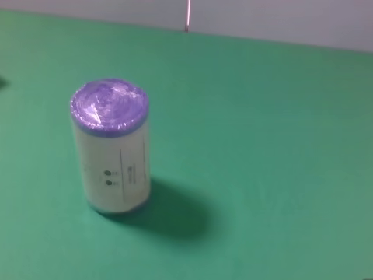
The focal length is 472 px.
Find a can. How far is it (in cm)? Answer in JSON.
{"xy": [110, 148], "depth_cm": 37.3}
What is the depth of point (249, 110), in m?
0.558
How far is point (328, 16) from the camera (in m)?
0.608
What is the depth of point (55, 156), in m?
0.503
